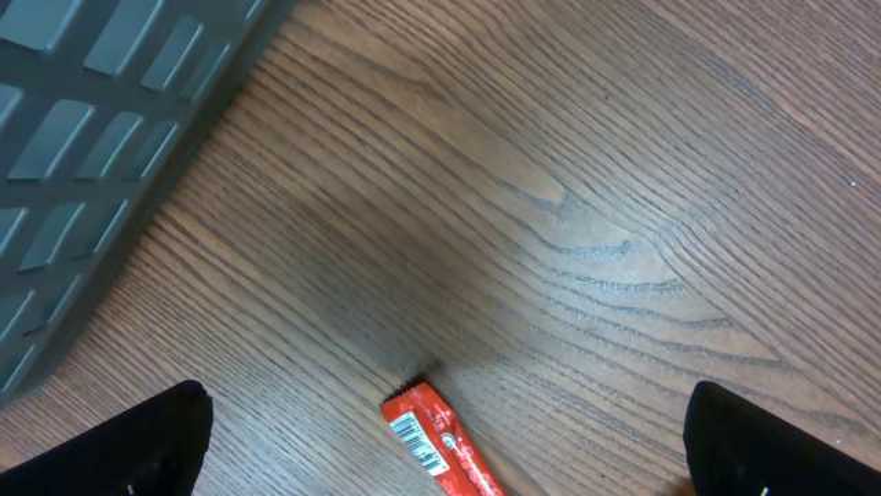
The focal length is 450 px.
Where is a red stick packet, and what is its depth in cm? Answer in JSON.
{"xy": [420, 415], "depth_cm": 21.7}
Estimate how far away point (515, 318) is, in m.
0.223
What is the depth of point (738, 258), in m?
0.217
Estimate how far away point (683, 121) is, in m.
0.212
